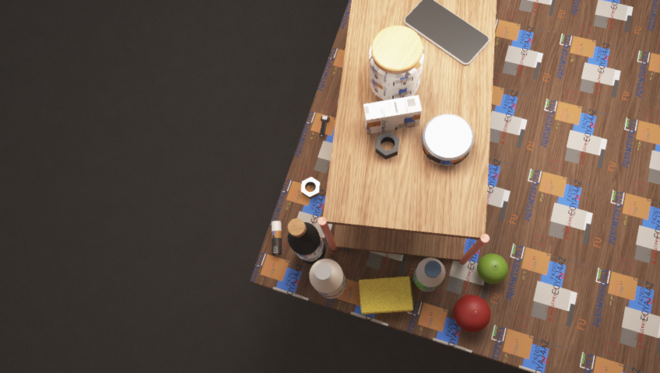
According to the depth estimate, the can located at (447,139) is 3.0 feet from the camera.
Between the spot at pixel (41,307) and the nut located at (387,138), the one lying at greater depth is the spot at pixel (41,307).
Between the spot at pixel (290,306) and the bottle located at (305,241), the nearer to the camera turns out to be the bottle located at (305,241).
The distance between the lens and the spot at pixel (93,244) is 6.1 feet.
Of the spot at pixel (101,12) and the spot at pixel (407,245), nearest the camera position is the spot at pixel (407,245).
